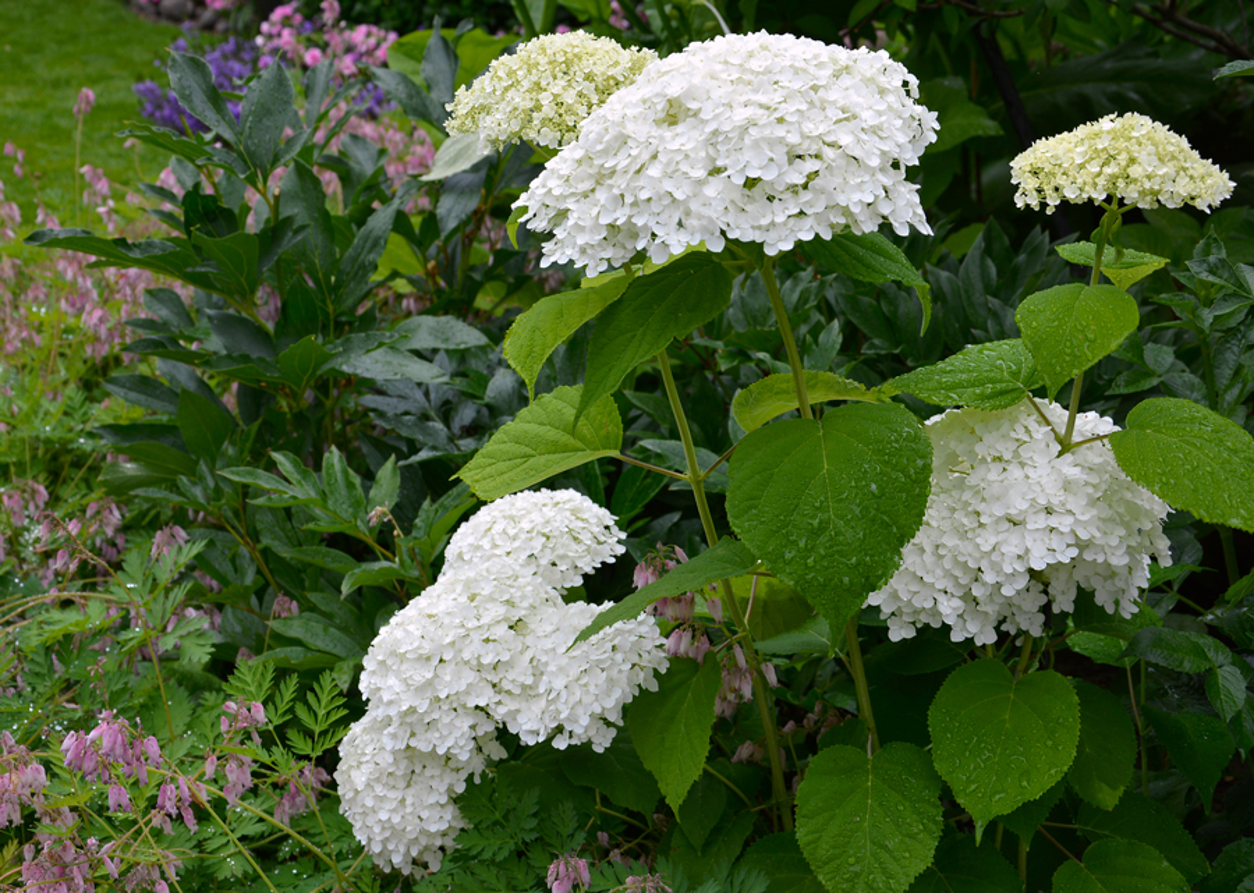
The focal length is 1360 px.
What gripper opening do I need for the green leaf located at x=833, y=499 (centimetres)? approximately 11.7 centimetres
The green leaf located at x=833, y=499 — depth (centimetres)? approximately 75.3 centimetres
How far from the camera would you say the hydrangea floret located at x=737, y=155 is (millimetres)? approximately 728 millimetres
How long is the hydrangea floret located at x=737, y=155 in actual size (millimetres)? approximately 236 millimetres
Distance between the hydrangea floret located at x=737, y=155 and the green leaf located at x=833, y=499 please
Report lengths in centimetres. approximately 19.5 centimetres
